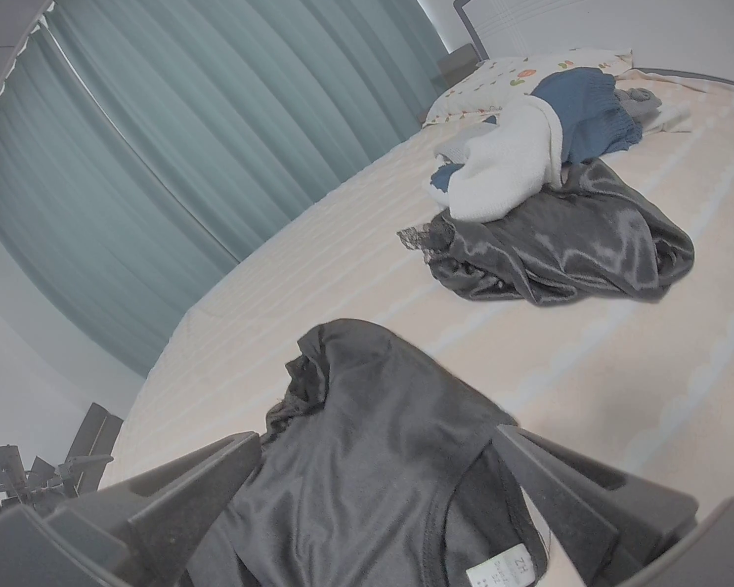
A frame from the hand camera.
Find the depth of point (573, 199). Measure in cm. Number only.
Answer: 17.5
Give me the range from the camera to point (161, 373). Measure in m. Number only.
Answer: 0.748
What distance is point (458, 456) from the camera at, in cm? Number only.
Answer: 13.7
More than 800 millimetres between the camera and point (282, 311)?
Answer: nope
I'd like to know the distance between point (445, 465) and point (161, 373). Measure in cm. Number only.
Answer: 101.8
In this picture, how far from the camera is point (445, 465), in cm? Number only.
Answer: 13.8
